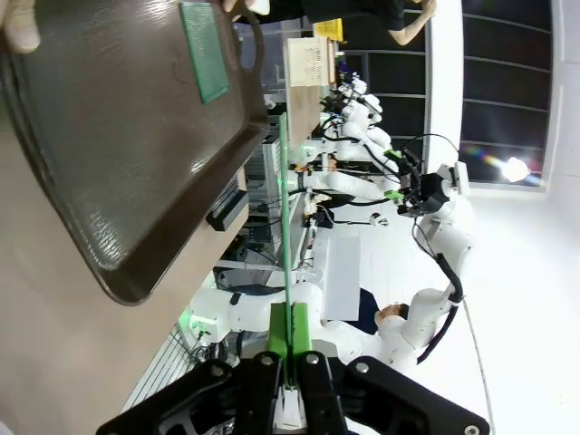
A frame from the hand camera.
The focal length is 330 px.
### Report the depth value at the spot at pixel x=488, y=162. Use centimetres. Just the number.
528

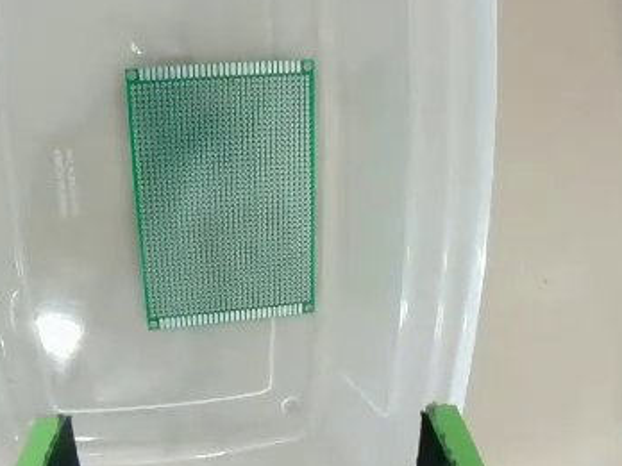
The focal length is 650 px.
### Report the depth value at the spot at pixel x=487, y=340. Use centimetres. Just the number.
34

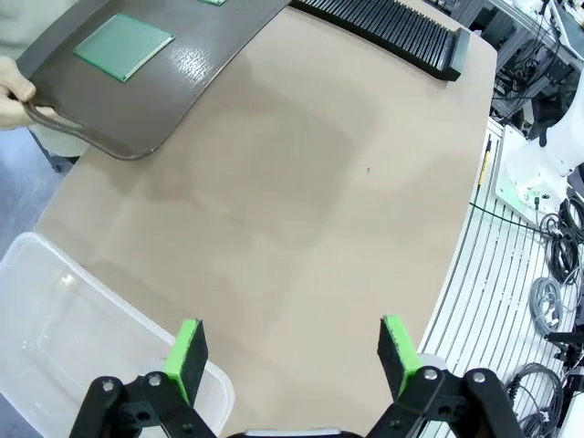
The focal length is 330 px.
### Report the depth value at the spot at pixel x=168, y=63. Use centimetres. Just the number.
30

